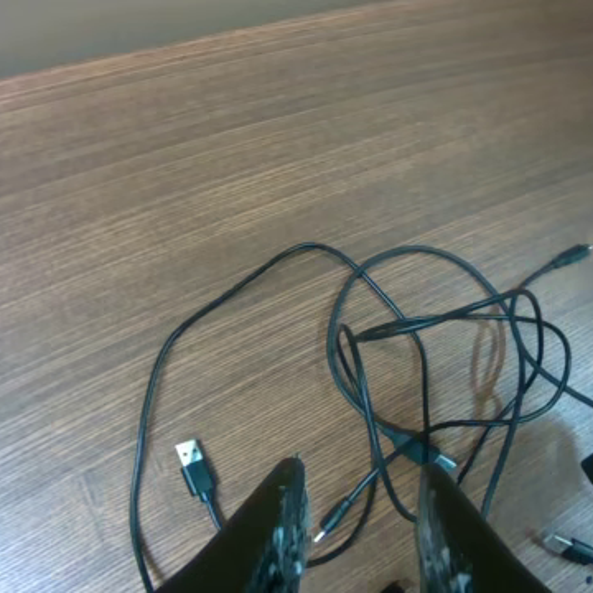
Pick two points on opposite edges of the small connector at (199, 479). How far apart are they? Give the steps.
Actual span ≈ 3.5 cm
Edges: (184, 442), (208, 501)
Span in the image = √((208 − 184)² + (501 − 442)²) = 64 px
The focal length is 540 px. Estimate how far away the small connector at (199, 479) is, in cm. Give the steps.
Depth = focal length × actual span / span in the image = 540 × 3.5 / 64 = 29.5 cm
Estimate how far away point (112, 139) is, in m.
0.375
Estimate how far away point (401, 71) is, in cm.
46.4
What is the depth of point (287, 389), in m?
0.329
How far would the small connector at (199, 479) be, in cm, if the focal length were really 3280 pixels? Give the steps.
Depth = focal length × actual span / span in the image = 3280 × 3.5 / 64 = 179.4 cm
